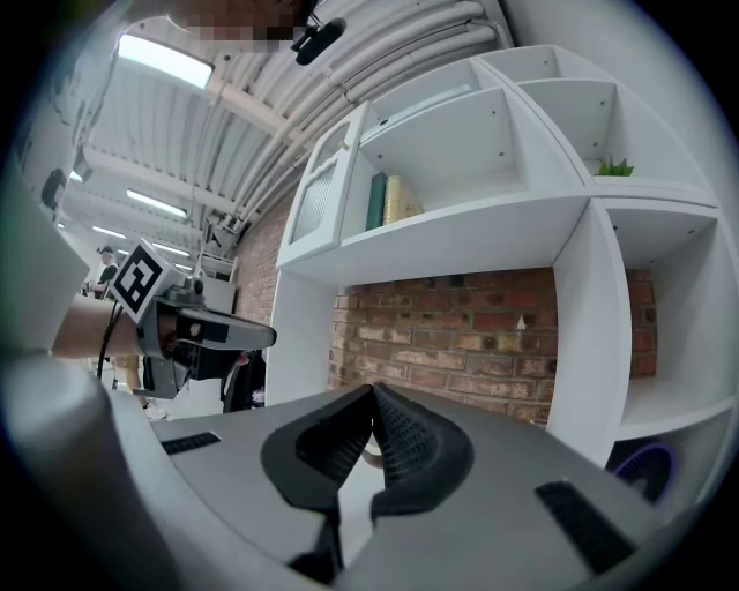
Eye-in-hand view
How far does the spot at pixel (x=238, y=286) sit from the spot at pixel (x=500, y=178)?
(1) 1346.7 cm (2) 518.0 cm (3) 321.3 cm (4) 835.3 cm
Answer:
3
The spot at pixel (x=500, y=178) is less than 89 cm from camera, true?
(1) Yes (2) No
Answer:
1
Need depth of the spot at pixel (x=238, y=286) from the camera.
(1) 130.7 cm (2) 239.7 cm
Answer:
2
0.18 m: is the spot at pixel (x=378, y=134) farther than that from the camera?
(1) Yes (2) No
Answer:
1
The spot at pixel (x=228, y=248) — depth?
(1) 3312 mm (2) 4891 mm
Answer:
1
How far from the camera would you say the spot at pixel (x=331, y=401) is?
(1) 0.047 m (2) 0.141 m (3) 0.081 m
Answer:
3
